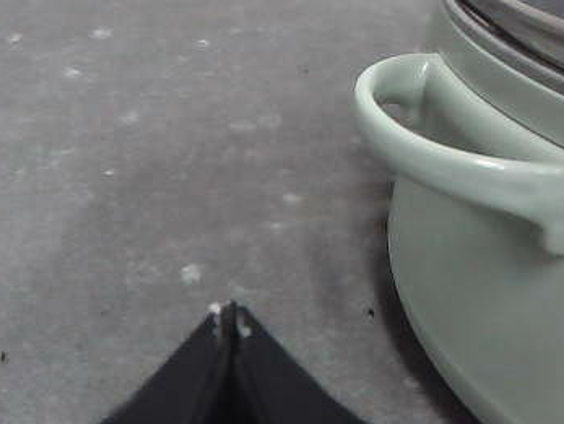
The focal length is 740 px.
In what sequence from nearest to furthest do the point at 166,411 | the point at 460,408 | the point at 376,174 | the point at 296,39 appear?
the point at 166,411 < the point at 460,408 < the point at 376,174 < the point at 296,39

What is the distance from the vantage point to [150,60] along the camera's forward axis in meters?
0.51

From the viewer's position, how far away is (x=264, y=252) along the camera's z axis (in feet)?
1.11

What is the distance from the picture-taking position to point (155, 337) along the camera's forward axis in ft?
0.96

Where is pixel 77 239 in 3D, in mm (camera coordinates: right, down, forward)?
(-96, 13, 342)

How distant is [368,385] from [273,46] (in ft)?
1.05

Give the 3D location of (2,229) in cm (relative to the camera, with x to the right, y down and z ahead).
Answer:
(-13.4, 0.9, 34.7)

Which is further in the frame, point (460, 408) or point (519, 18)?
point (460, 408)

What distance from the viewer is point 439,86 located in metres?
0.21

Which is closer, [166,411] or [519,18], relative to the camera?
[166,411]

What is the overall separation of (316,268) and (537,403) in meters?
0.13

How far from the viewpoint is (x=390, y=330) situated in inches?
11.80

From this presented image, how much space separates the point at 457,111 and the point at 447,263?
51 millimetres

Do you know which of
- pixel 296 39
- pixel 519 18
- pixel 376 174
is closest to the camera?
pixel 519 18

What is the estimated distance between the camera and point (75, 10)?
1.932ft

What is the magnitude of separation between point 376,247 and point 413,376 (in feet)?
0.25

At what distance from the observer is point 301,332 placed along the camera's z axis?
0.30 m

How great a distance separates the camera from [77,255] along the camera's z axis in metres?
0.33

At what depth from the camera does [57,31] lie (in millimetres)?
552

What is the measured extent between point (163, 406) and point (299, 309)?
0.22 metres

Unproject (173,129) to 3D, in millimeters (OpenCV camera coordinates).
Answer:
(-64, -49, 430)

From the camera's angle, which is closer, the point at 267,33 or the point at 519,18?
the point at 519,18

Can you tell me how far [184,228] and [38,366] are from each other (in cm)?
10.0
